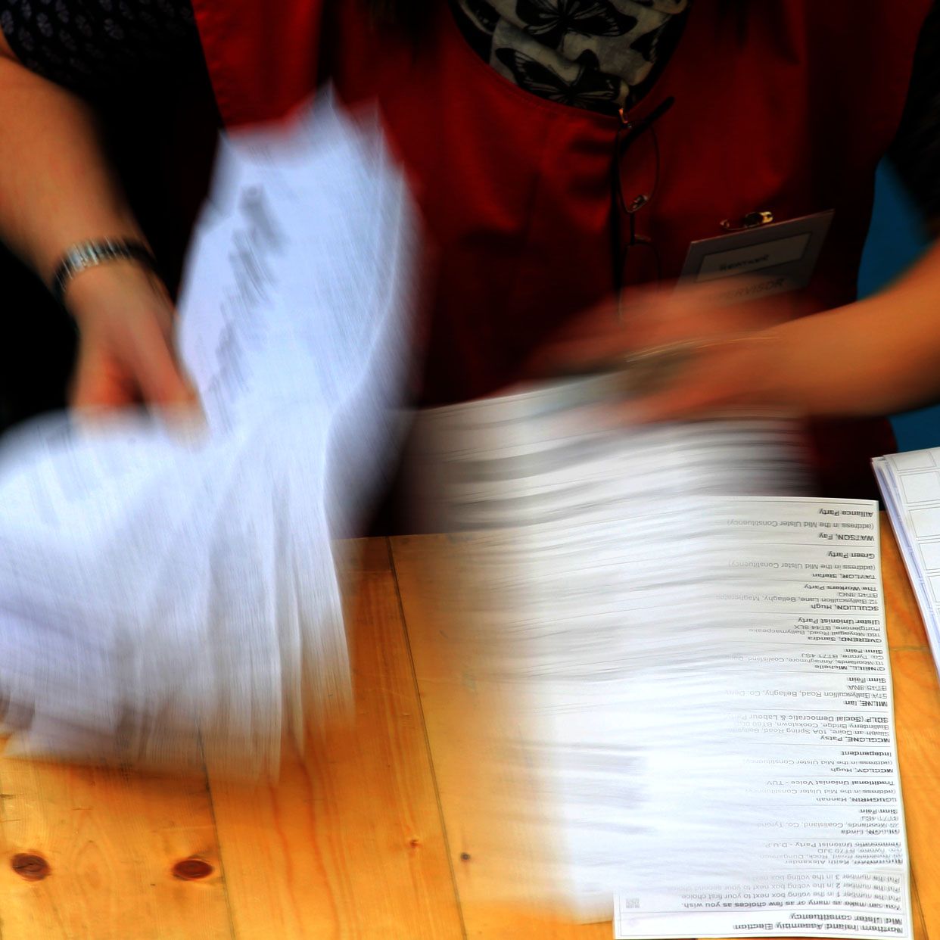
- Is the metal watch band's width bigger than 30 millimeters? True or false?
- false
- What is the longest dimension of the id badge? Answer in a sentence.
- Tip to tip, the id badge measures about 98 millimeters.
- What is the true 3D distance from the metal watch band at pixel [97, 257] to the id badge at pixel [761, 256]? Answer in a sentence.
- The vector from the metal watch band at pixel [97, 257] to the id badge at pixel [761, 256] has a length of 427 millimeters.
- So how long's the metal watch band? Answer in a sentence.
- In the real world, the longest dimension of the metal watch band is about 55 millimeters.
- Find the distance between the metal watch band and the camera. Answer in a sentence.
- In this image, the depth of the metal watch band is roughly 831 millimeters.
